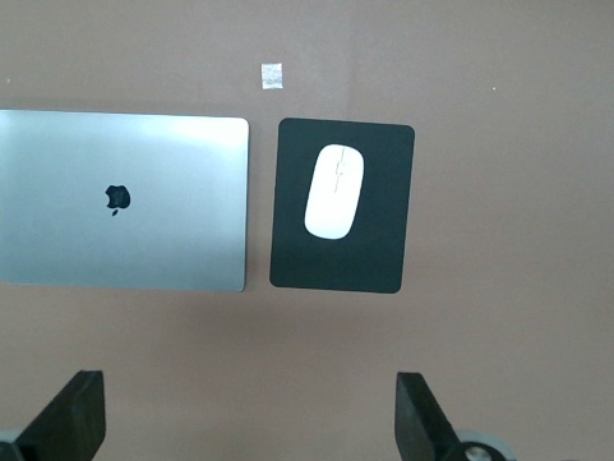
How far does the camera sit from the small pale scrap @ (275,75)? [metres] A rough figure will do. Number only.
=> 0.59
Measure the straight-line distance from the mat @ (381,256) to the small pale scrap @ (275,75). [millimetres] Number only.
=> 254
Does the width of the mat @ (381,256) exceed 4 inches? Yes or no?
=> yes
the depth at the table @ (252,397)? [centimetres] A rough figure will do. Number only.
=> 63
